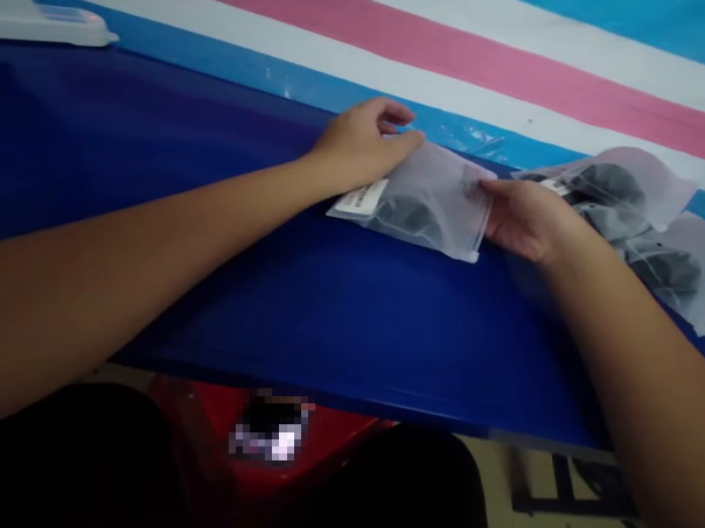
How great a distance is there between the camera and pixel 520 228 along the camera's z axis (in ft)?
0.932

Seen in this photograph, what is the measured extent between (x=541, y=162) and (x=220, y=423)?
574mm

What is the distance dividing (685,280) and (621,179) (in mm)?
141

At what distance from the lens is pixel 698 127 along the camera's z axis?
0.360m

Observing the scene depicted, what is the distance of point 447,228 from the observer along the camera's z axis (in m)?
0.286

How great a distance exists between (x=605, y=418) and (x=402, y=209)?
0.224 m

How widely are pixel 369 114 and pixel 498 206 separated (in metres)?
0.160

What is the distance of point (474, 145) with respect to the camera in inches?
18.37

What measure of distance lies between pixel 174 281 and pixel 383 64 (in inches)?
15.86

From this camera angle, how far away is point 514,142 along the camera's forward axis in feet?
1.491

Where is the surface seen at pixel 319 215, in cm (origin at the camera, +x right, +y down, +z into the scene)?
(-2.5, -5.1, 28.2)

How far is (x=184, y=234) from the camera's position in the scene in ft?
0.768

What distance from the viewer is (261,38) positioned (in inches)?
15.84

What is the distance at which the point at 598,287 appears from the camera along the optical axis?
245 mm

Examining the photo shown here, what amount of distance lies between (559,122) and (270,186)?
402 millimetres

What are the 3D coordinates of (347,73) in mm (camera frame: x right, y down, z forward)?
(-11, -328, 424)

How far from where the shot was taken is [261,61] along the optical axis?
17.11 inches

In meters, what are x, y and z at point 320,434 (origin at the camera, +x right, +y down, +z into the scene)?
(-0.028, 0.241, 0.491)
